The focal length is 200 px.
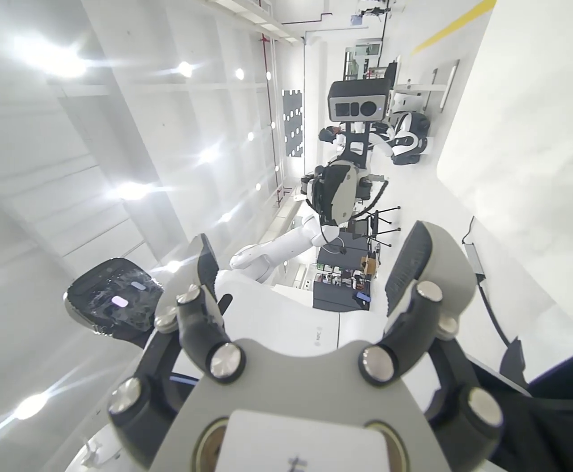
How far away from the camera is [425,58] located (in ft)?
9.81

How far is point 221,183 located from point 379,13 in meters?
6.11

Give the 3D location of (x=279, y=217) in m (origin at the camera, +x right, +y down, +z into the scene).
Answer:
(-0.909, -0.134, 7.522)

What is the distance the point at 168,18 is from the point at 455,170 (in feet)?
19.77

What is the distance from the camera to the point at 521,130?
337mm

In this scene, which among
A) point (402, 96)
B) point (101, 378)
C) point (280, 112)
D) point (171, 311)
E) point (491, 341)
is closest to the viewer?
point (171, 311)

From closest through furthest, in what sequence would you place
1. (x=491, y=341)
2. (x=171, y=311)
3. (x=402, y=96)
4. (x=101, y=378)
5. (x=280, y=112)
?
(x=171, y=311) < (x=491, y=341) < (x=402, y=96) < (x=101, y=378) < (x=280, y=112)

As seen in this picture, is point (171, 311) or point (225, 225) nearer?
point (171, 311)

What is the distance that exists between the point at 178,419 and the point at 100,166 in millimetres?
4790

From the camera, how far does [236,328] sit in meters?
0.42

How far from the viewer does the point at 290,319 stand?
442 millimetres

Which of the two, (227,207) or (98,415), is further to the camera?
(227,207)

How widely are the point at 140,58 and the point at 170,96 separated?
0.66 meters

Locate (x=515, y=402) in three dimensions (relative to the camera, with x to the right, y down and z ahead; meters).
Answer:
(0.533, 0.457, 0.497)

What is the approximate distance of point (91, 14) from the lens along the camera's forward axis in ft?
9.85

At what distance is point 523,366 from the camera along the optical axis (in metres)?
0.60

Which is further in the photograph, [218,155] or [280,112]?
[280,112]

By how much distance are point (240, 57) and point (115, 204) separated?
16.304 ft

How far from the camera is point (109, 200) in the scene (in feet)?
11.39

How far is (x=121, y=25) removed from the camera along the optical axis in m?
3.34

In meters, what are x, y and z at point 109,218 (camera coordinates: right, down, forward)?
(-3.400, -0.048, 3.506)

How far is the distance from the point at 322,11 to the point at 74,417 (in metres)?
10.62

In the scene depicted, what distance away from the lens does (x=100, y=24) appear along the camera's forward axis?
10.229ft
